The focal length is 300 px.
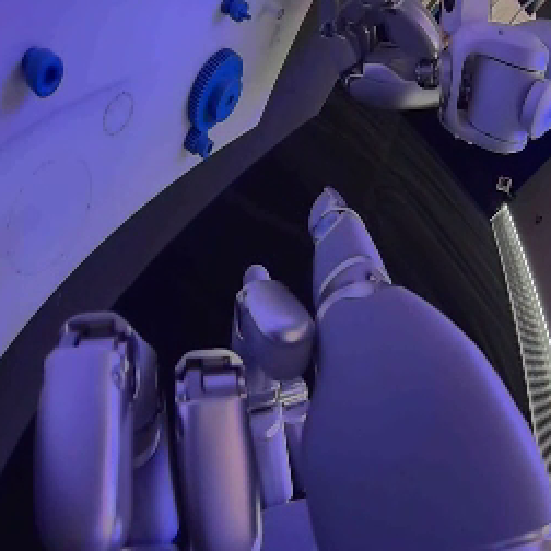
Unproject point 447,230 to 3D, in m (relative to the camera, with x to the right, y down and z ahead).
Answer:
(1.048, -0.249, 1.616)

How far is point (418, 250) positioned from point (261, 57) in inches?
47.07

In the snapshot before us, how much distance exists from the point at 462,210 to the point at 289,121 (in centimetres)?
205.0

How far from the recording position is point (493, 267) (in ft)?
6.431

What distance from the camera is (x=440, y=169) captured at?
7.127ft

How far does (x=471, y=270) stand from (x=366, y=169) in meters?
0.941

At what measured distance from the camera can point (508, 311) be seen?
178.7cm

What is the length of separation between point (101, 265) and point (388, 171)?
148.3 cm

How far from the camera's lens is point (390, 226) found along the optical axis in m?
1.206

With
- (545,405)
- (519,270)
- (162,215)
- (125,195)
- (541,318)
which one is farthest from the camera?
(519,270)

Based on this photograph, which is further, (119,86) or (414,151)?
(414,151)

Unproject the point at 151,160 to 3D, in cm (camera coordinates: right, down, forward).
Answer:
(-10.1, -7.5, 22.8)

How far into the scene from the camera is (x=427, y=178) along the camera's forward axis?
1.819 meters

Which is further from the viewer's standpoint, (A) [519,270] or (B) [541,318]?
(A) [519,270]

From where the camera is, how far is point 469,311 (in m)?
1.326

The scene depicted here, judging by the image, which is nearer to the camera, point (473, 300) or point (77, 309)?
point (77, 309)

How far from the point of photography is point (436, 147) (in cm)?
241.1

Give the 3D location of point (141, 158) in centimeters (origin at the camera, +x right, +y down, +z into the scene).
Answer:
(-10.3, -7.2, 21.2)

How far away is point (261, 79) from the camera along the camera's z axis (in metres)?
0.329

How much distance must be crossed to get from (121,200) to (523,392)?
2168 millimetres

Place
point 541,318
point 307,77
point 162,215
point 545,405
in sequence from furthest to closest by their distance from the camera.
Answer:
point 541,318 > point 545,405 > point 307,77 > point 162,215

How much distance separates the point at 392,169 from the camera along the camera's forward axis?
1510 mm

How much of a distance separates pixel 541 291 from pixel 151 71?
2.739 meters
